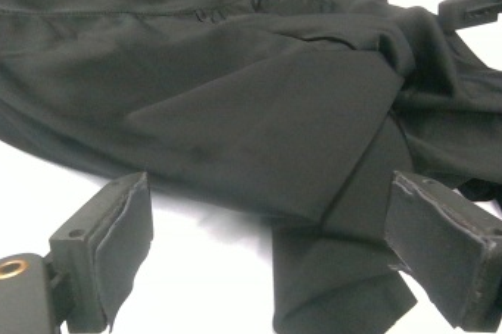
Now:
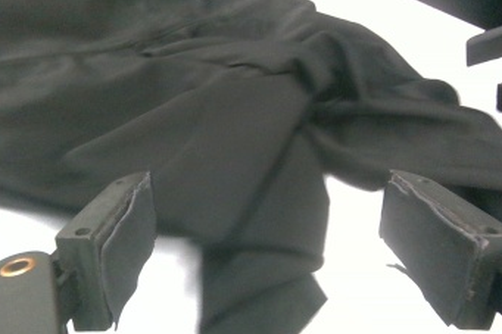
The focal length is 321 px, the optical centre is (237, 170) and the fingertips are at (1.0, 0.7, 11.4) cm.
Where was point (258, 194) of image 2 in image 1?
[346, 179]
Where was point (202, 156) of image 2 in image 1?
[284, 130]
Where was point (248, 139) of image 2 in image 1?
[334, 115]
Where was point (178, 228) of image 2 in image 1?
[253, 206]
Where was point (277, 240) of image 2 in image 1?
[363, 231]
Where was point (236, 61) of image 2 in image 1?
[313, 34]
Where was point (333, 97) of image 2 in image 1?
[410, 86]
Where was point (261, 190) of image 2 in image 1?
[349, 174]
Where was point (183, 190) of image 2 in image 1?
[262, 165]
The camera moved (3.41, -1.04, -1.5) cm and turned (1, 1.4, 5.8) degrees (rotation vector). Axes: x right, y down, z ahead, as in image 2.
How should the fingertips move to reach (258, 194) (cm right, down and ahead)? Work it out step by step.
In image 1: (346, 179)
Lens distortion: small
Without the rotation = (346, 179) rotated by (-1, -1.4, -5.8) degrees = (338, 174)
Shift in x = 338 - 258 = 80 px
Pixels from centre = 338 - 237 = 101 px
Depth = (focal length × move right - pixels from centre × move ahead) / shift = (321 × 3.41 - 101 × (-1.5)) / 80 = (1094.61 - (-151.5)) / 80 = 1246.11 / 80 = 15.6 cm
Right of the camera = (x - centre x) × depth / focal length = (258 - 237) × 15.6 / 321 = 1.0 cm
Down from the camera = (y - centre y) × depth / focal length = (194 - 170) × 15.6 / 321 = 1.2 cm
Offset = (right, down, depth) - fingertips = (1.0, 1.2, 15.6) - (1.0, 0.7, 11.4) = (0.0, 0.5, 4.2) cm
Is that point where the fingertips would close? no
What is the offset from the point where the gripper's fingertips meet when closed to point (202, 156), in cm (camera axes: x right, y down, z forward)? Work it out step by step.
In image 1: (284, 130)
Lens distortion: small
Without the rotation = (284, 130) rotated by (-1, -1.4, -5.8) degrees = (272, 132)
Shift in x = 272 - 202 = 70 px
Pixels from centre = 272 - 237 = 35 px
Depth = (focal length × move right - pixels from centre × move ahead) / shift = (321 × 3.41 - 35 × (-1.5)) / 70 = (1094.61 - (-52.5)) / 70 = 1147.11 / 70 = 16.4 cm
Right of the camera = (x - centre x) × depth / focal length = (202 - 237) × 16.4 / 321 = -1.8 cm
Down from the camera = (y - centre y) × depth / focal length = (156 - 170) × 16.4 / 321 = -0.7 cm
Offset = (right, down, depth) - fingertips = (-1.8, -0.7, 16.4) - (1.0, 0.7, 11.4) = (-2.8, -1.4, 5.0) cm
Is that point where the fingertips would close? no
